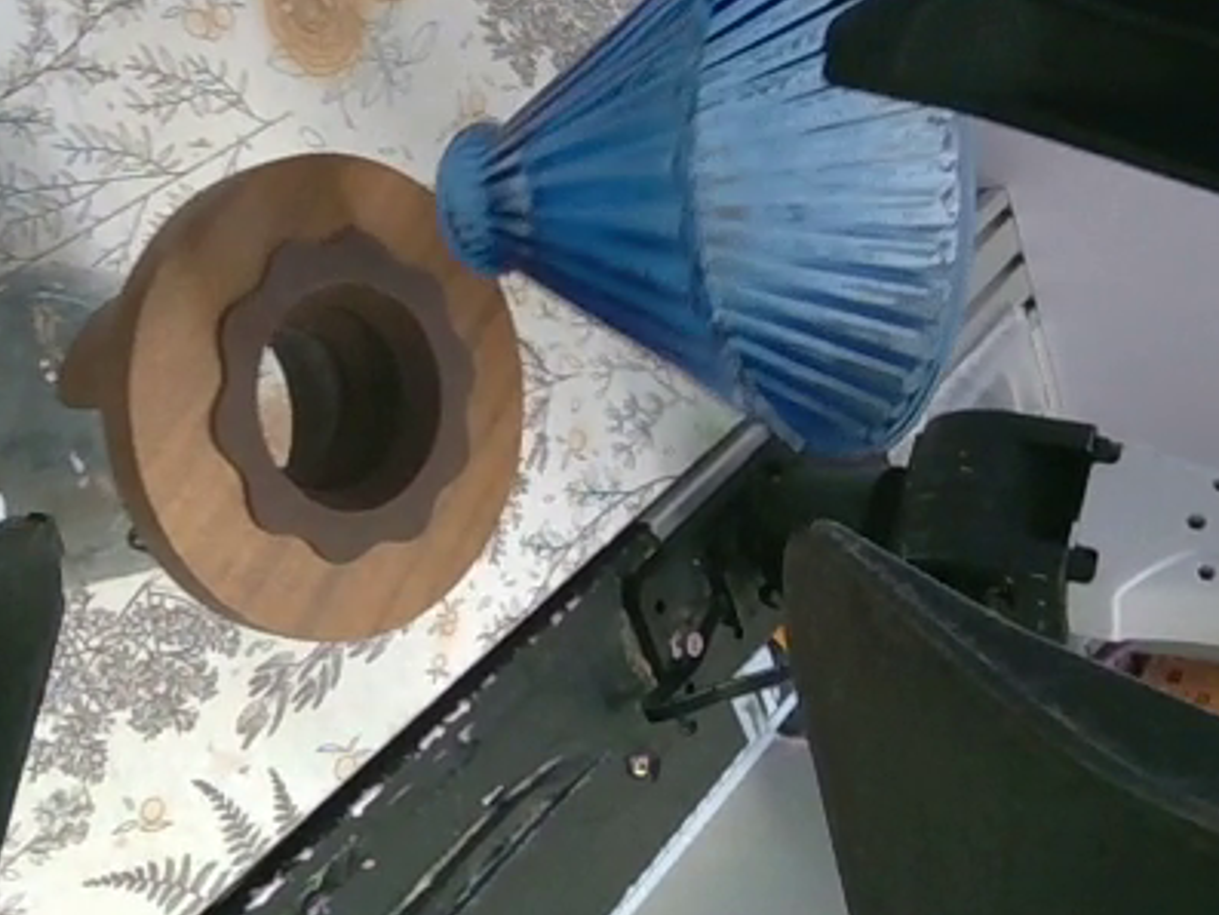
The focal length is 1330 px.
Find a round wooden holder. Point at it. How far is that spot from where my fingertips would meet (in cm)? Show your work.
Where the fingertips would meet: at (423, 540), depth ≈ 14.9 cm
Round wooden holder: at (323, 541), depth ≈ 26.2 cm
Forward = object depth − fingertip depth = 26.2 − 14.9 = 11.3 cm
Right of the fingertips ≈ -2.1 cm
Down from the fingertips ≈ 1.5 cm
Straight-line distance = √(forward² + right² + down²) = √(11.3² + (-2.1)² + 1.5²) = 11.6 cm
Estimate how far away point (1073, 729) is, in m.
0.087
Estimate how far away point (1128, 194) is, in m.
0.744
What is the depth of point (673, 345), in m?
0.195
